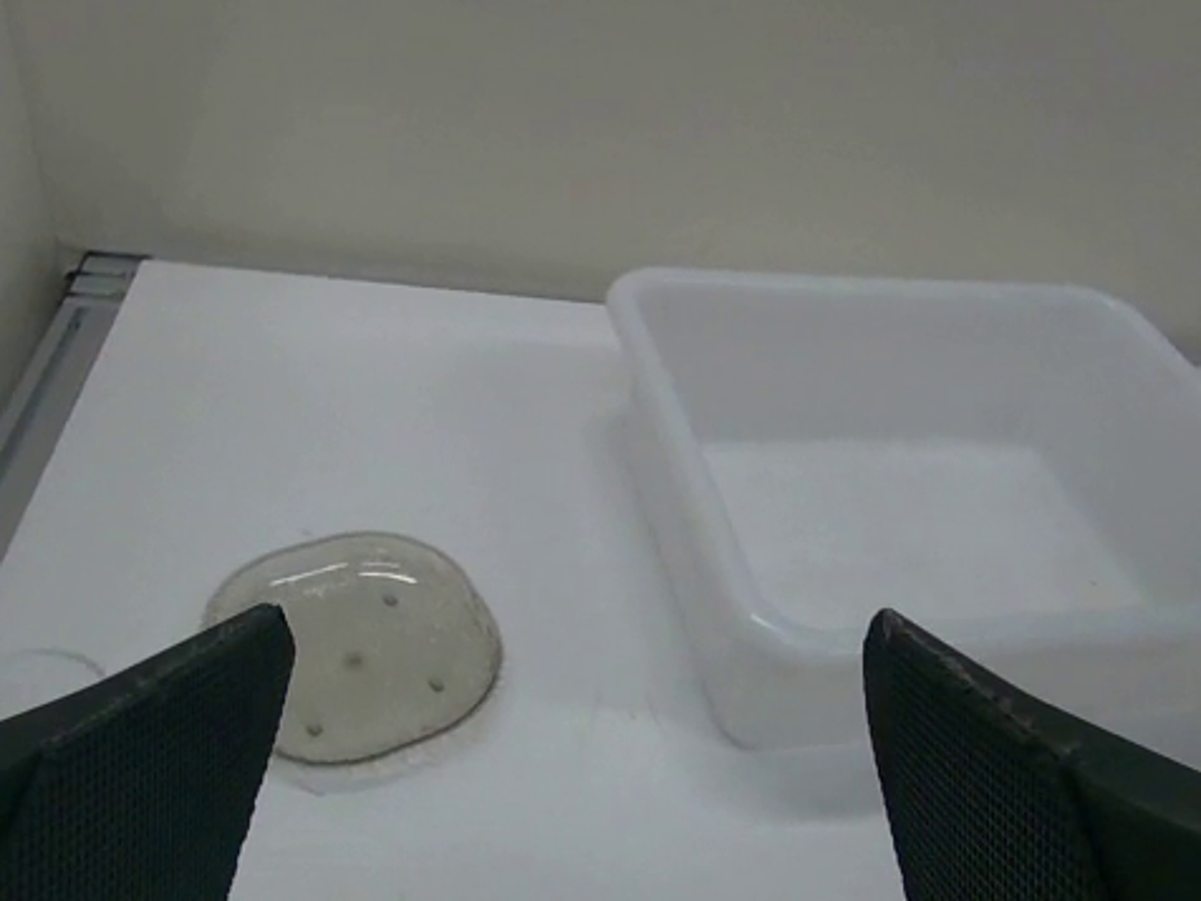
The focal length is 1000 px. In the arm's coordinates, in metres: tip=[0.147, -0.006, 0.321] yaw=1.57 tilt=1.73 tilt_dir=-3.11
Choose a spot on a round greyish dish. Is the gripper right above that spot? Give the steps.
Round greyish dish: pixel (399, 652)
Spot straight below the gripper: below the picture
Error right in the picture ≈ -0.054 m
Error up in the picture ≈ 0.240 m
Picture right, in the arm's axes = (cos(yaw), sin(yaw)) = (cos(1.57), sin(1.57)) = (0.001, 1.000)
Picture up, in the arm's axes = (-sin(yaw), cos(yaw)) = (-1.000, 0.001)
Move = error right × picture right + error up × picture up = -0.054 × (0.001, 1.000) + 0.240 × (-1.000, 0.001) = (-0.240, -0.054) m
New position = tip + move = (0.147, -0.006) + (-0.240, -0.054) = (-0.093, -0.060) m
Distance to move = √((-0.240)² + (-0.054)²) = 0.246 m
Lined up (within 0.02 m)? 0.246 ≥ 0.02, so no
